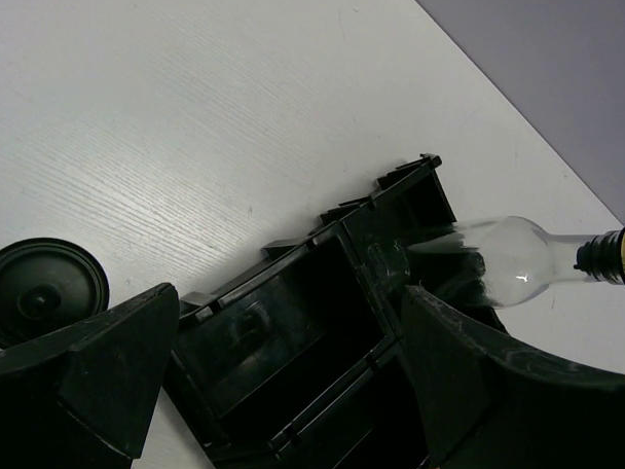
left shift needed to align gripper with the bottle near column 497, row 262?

No.

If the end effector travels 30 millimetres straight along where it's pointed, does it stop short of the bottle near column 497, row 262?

Yes.

